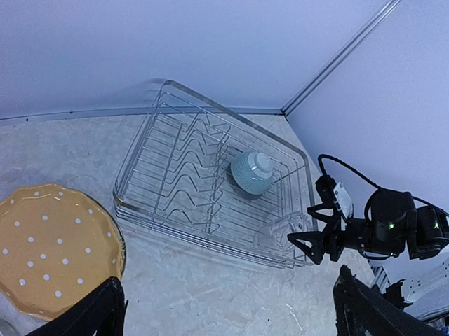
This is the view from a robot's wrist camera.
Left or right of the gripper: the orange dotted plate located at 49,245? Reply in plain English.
Relative to my fingers, the orange dotted plate located at 49,245 is on my left.

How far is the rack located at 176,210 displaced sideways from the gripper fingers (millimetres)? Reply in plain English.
The arm's lateral step to align the jaws with the rack located at 176,210 is 94 mm left.

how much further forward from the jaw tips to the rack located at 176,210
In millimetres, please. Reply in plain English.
Looking down the gripper's axis, the fingertips are behind the rack located at 176,210 by 324 mm.

